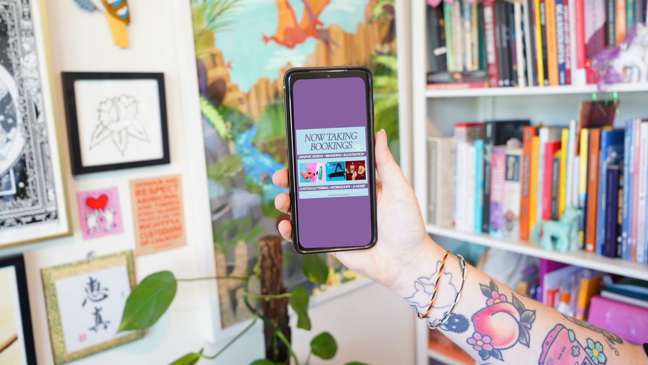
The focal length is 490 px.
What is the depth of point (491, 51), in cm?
103.3
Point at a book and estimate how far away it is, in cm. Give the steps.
Location: (605, 160)
Opposite edges: (598, 254), (614, 129)
Span in pixels = √((614 − 598)² + (254 − 129)²) = 126 px
Actual span ≈ 22.4 cm
Distance = focal length × actual span ÷ span in pixels = 490 × 22.4 ÷ 126 = 87.1 cm
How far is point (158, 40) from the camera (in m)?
0.808
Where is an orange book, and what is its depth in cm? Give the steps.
Location: (593, 190)
Opposite edges: (590, 252), (595, 128)
Span in pixels = √((595 − 590)² + (252 − 128)²) = 124 px
Actual span ≈ 22.6 cm
Distance = focal length × actual span ÷ span in pixels = 490 × 22.6 ÷ 124 = 89.3 cm
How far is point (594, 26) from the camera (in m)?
0.870
